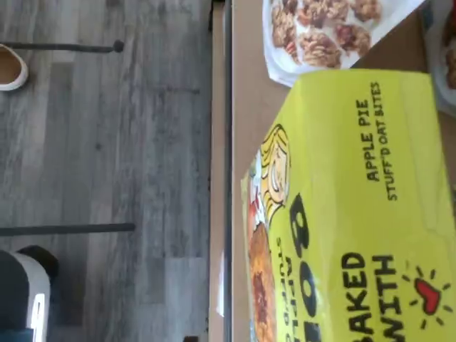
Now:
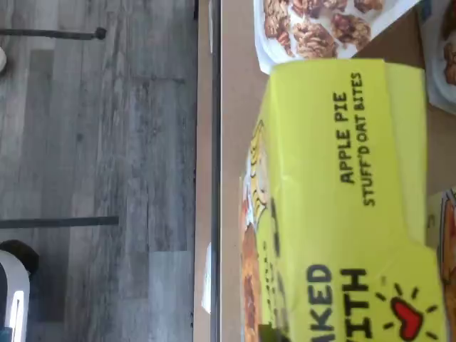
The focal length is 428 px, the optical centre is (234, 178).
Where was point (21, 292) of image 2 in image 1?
[42, 295]
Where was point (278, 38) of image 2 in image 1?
[285, 47]
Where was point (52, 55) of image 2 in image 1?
[72, 67]
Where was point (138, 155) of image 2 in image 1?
[154, 163]
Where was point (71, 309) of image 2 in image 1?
[89, 314]
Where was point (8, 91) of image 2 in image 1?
[29, 103]
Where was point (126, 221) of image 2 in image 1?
[143, 227]
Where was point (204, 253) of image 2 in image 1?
[219, 259]
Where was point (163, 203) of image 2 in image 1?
[179, 210]
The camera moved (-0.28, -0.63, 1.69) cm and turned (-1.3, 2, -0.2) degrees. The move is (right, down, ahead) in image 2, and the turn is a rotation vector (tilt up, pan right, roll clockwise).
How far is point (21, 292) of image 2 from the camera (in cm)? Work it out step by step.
Same point in image 1: (42, 295)
Lens distortion: small
Without the rotation = (42, 295) rotated by (1.3, -2, 0.2) degrees = (25, 286)
Shift in y = 286 - 292 = -6 px, too small to triangulate
Depth by eye ~ 65.7 cm
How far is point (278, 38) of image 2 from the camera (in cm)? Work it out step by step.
Same point in image 1: (285, 47)
Lens distortion: small
Without the rotation = (285, 47) rotated by (1.3, -2, 0.2) degrees = (271, 37)
Shift in x = 271 - 278 = -7 px, too small to triangulate
Depth by eye ~ 26.4 cm
